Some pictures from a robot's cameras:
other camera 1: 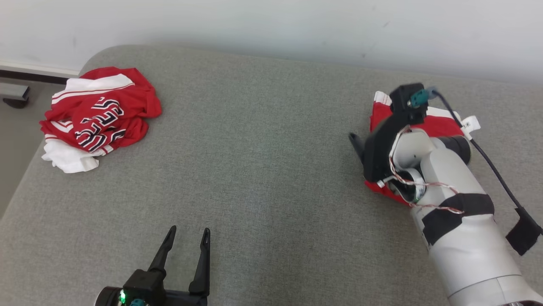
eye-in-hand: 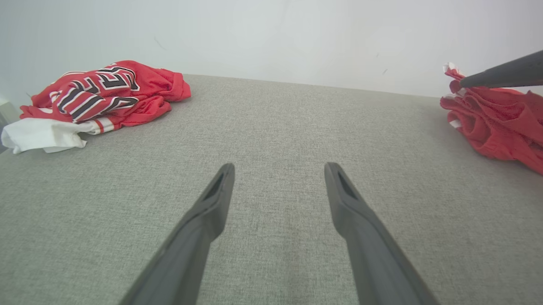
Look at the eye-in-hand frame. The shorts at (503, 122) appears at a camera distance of 9.3 inches.
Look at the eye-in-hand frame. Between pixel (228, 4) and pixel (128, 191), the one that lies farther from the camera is pixel (228, 4).
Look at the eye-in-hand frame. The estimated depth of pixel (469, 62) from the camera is 21.7 inches.
